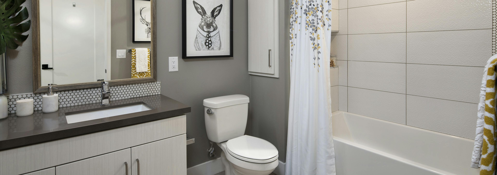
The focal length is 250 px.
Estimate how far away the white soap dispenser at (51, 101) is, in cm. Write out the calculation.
Edge pixels: (50, 86), (50, 112)
Real size ≈ 15.4 cm
Size in pixels = 112 - 86 = 26 px
Distance from the camera = focal length · real size / size in pixels = 250 · 15.4 / 26 = 148.1 cm
